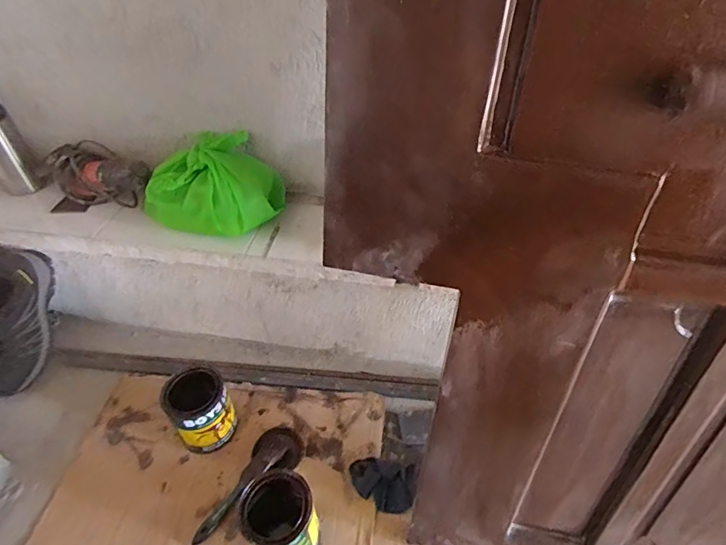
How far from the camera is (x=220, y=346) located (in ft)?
3.377

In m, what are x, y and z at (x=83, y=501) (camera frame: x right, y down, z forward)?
(-0.495, 0.405, 0.813)

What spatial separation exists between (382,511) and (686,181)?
2.198ft

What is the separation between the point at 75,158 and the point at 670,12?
96.6 cm

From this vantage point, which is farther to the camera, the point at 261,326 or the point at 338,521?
the point at 261,326

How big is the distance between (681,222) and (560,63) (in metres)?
0.170

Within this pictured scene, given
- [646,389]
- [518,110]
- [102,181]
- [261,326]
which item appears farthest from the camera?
[261,326]

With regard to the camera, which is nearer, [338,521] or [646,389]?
[646,389]

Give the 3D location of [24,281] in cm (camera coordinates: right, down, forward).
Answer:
(-65.3, 1.8, 86.9)

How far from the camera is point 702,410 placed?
46.3cm

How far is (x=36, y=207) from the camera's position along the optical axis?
933mm

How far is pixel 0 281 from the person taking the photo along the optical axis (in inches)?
34.03

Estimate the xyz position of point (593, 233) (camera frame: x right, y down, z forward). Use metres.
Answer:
(0.198, -0.034, 0.388)

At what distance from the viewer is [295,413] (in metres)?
0.906

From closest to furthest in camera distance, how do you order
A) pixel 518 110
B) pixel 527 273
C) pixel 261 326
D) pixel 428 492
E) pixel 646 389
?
pixel 518 110 < pixel 527 273 < pixel 646 389 < pixel 428 492 < pixel 261 326

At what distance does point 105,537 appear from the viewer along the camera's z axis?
0.769m

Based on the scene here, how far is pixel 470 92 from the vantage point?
1.134 feet

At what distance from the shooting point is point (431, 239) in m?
0.420

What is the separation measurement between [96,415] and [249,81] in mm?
727

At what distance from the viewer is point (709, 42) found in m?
0.302

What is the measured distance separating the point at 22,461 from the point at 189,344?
36.9cm

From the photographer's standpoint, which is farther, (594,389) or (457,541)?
(457,541)

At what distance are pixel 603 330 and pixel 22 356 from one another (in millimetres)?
1047
